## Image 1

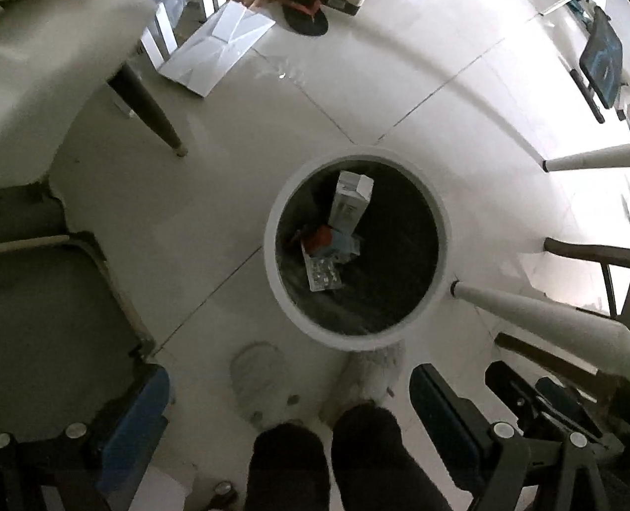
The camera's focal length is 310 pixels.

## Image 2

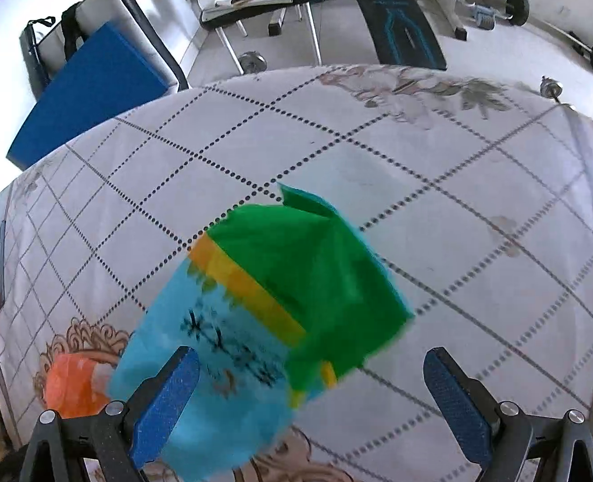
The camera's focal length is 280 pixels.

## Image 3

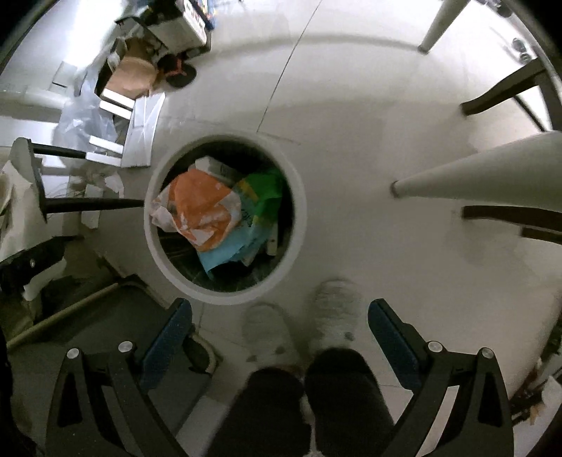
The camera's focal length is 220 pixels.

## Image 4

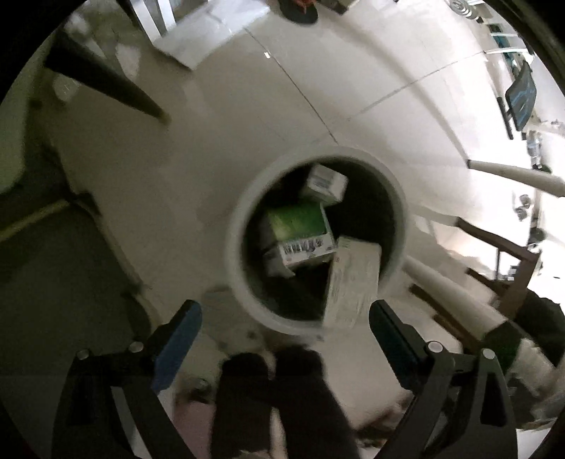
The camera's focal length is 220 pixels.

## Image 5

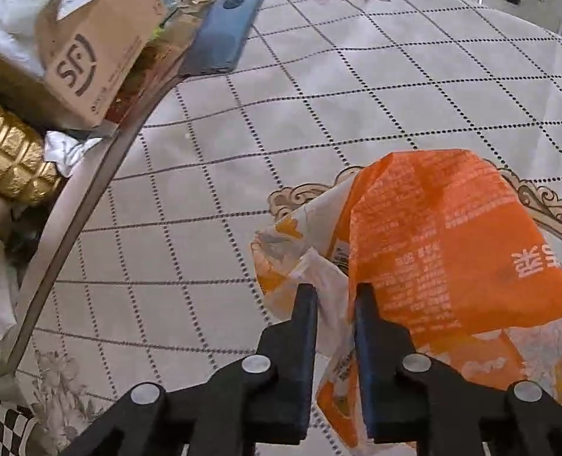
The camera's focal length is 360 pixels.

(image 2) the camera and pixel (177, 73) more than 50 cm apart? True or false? true
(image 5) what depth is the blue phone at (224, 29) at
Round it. I'd estimate 40 cm.
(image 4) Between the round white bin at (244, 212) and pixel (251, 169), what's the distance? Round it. roughly 22 cm
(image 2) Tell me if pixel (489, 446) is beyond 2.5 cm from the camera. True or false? true
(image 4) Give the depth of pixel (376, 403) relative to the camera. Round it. Maybe 101 cm.
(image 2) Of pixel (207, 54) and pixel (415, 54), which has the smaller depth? Pixel (415, 54) is nearer.
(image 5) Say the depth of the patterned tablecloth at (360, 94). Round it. It's about 32 cm away.
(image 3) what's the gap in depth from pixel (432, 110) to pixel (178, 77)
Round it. Around 13 cm deeper.
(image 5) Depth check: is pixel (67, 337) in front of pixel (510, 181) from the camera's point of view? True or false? false
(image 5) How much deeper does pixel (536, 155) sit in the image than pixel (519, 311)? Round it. About 16 cm further away.
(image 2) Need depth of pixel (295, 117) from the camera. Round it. Looks like 22 cm.
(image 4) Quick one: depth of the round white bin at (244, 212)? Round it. Roughly 25 cm.
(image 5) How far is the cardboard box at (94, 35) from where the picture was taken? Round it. Looks like 26 cm.
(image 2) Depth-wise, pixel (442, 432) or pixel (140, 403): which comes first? Pixel (140, 403) is nearer.
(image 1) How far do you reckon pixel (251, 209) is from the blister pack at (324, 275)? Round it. ~21 cm
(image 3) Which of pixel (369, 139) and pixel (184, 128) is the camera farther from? Pixel (184, 128) is more distant.
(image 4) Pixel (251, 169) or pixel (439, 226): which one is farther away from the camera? Pixel (439, 226), it's more distant.
